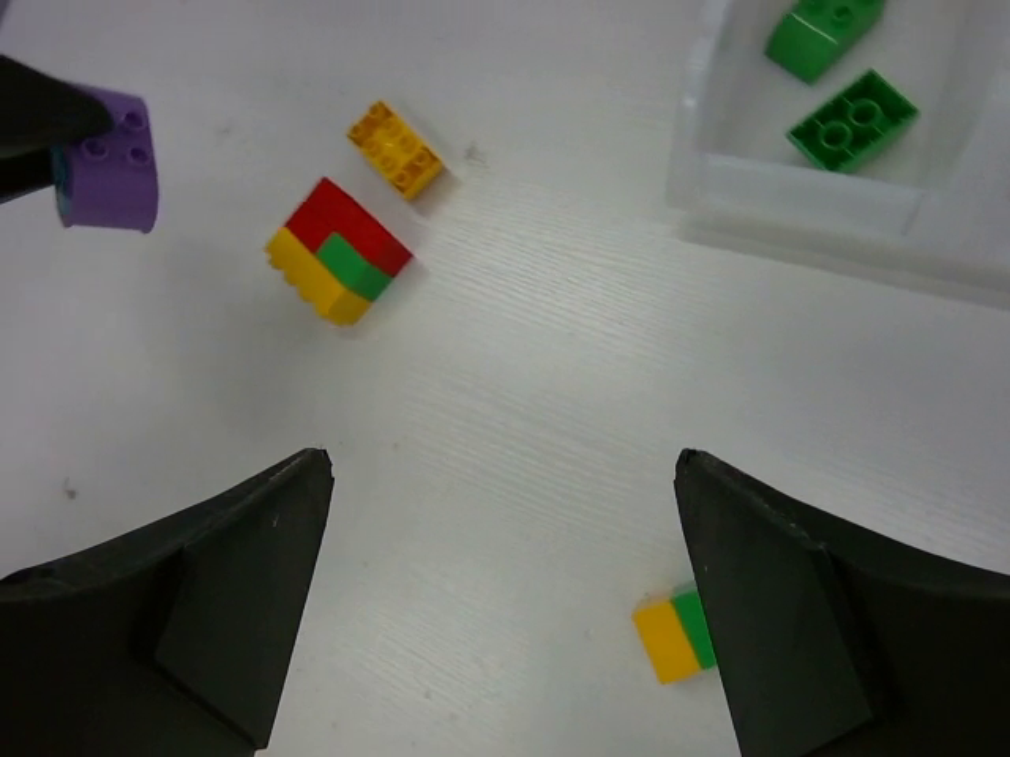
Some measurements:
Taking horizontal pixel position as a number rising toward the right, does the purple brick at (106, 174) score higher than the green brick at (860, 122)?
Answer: No
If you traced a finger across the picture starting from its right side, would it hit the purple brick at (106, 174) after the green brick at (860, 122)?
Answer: Yes
